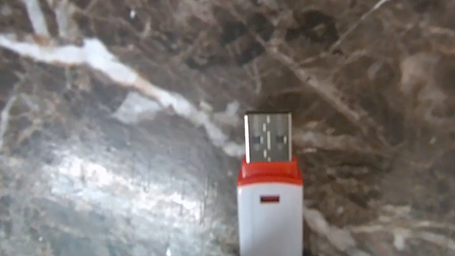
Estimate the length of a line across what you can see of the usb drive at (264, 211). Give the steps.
Actual size ≈ 1.7 cm
Opposite edges: (238, 211), (302, 211)
Size in the image = 302 - 238 = 64 px
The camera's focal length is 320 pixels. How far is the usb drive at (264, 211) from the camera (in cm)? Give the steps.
Depth = focal length · actual size / size in the image = 320 · 1.7 / 64 = 8.5 cm
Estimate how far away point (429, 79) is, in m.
0.083
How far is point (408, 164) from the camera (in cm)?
8.8
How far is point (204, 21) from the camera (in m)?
0.083
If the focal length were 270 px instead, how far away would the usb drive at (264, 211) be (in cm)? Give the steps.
Depth = focal length · actual size / size in the image = 270 · 1.7 / 64 = 7.2 cm
